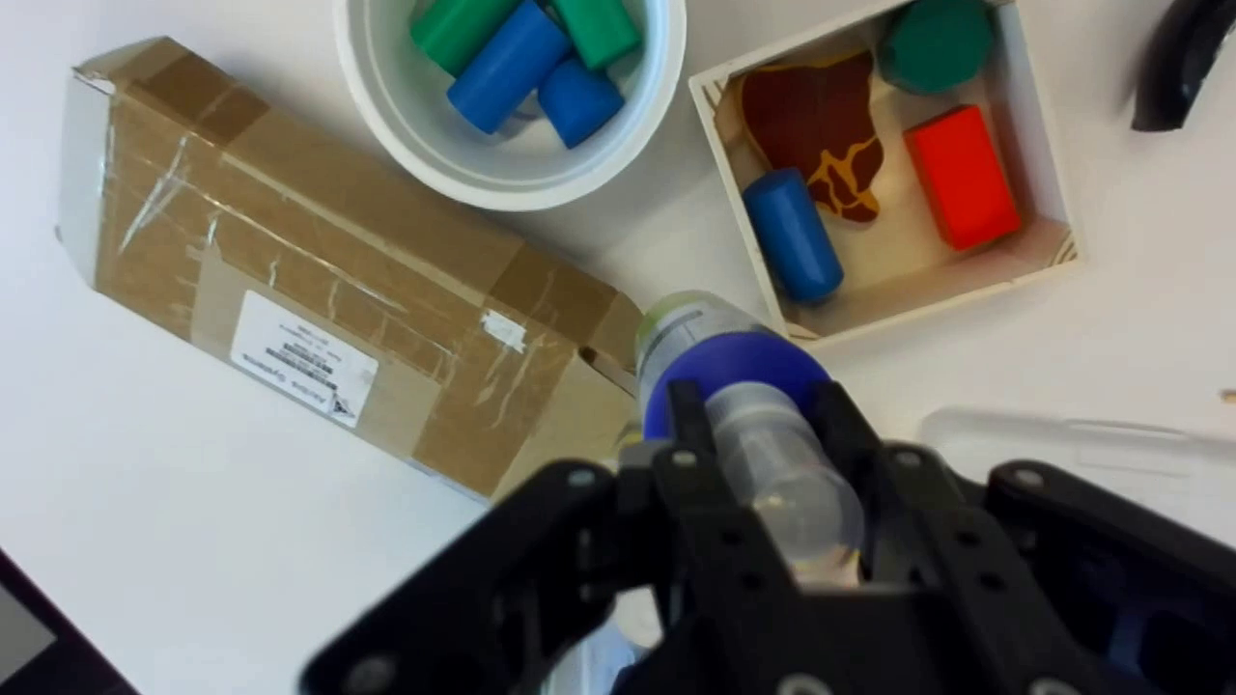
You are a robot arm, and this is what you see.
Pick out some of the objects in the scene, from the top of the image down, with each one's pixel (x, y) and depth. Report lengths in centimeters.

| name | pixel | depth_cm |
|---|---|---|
| blue cylinder | [529, 44] | 33.0 |
| black plastic object | [1186, 45] | 29.4 |
| green cylinder | [931, 46] | 31.2 |
| white bowl | [400, 94] | 33.3 |
| blue cylinder | [578, 101] | 33.9 |
| red block | [959, 170] | 33.8 |
| blue cylinder | [789, 228] | 34.1 |
| wooden box | [897, 265] | 37.0 |
| brown cardboard box | [382, 304] | 34.7 |

